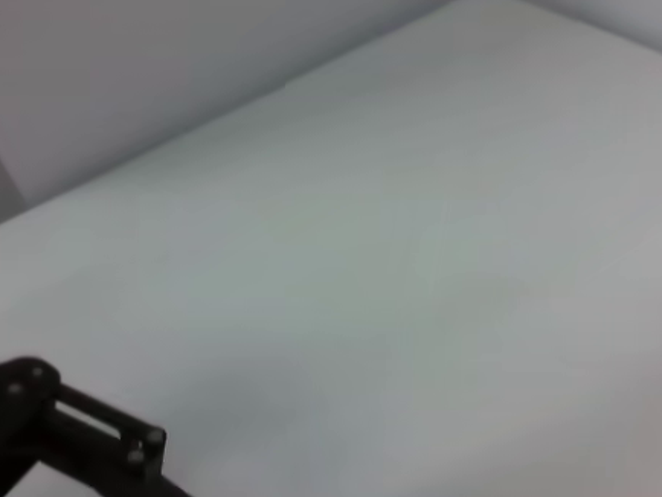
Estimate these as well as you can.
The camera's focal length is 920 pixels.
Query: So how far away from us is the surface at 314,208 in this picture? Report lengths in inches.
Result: 21.4 inches
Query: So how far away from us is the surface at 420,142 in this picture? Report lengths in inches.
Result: 22.4 inches
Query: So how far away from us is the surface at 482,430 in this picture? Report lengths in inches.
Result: 14.8 inches
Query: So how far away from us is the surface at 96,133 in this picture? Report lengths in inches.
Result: 26.0 inches
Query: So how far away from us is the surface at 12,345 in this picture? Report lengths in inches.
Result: 20.7 inches
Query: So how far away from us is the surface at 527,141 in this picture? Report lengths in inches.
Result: 20.9 inches
